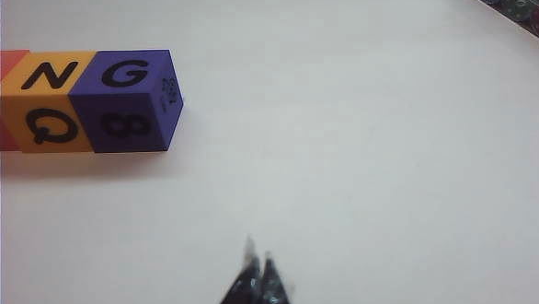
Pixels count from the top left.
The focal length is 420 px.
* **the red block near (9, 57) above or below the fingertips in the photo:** above
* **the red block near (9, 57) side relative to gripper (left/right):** left
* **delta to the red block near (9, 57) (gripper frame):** left: 20.0 cm, down: 4.4 cm, forward: 20.4 cm
